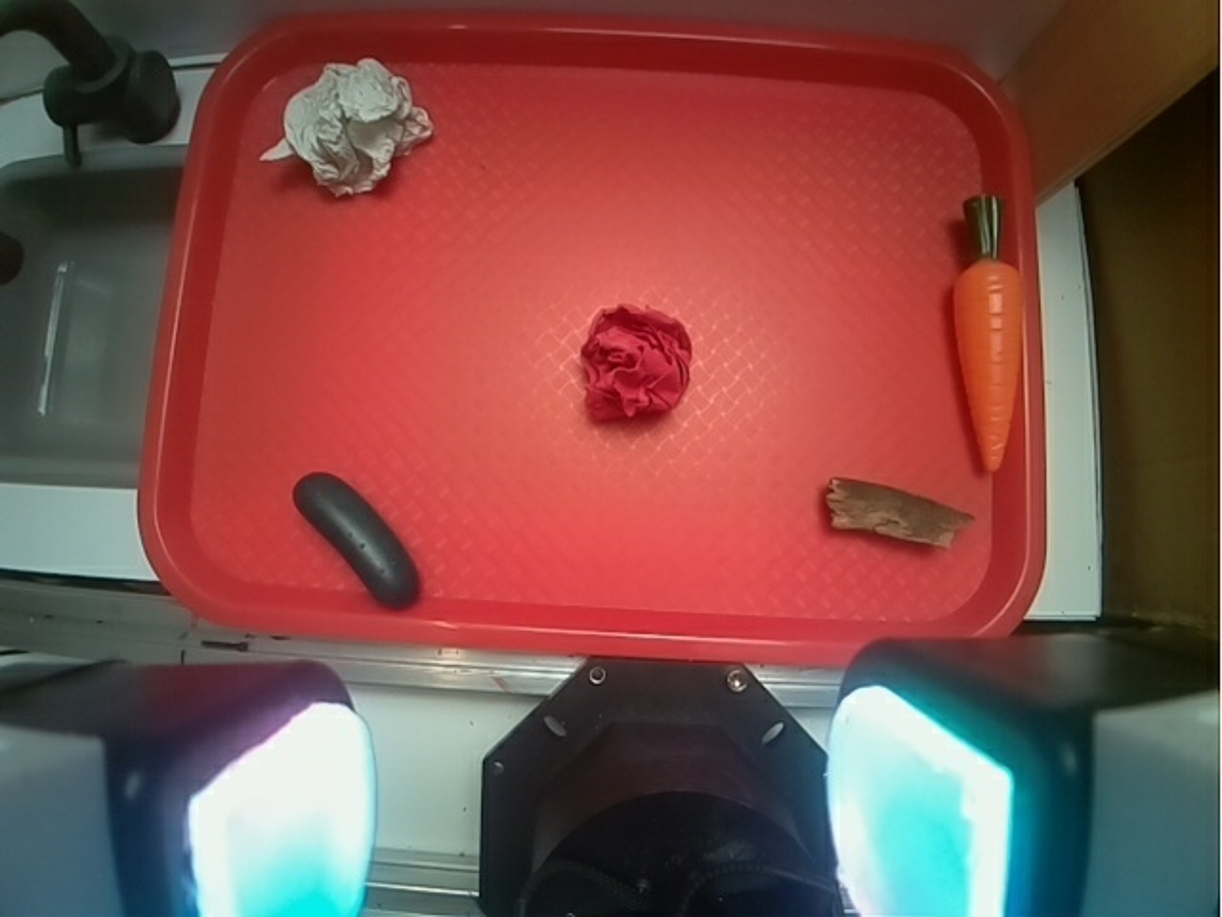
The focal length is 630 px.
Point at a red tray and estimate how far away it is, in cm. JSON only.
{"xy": [573, 88], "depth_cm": 31.1}
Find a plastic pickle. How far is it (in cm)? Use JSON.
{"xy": [354, 539], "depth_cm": 27.6}
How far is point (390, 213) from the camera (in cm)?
30.4
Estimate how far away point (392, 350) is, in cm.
30.0
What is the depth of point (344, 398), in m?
0.30
